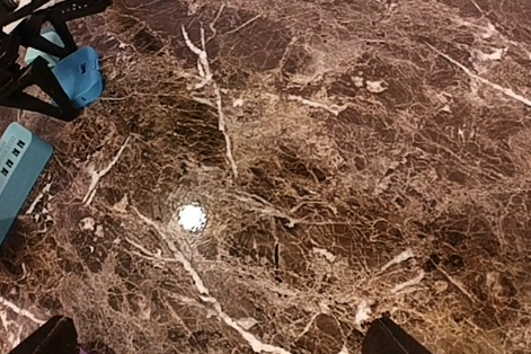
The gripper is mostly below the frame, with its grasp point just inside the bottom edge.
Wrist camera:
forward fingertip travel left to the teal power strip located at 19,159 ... 0.23 m
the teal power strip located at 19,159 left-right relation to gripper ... Left
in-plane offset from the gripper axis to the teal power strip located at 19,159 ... 0.19 m to the left, then 0.06 m down
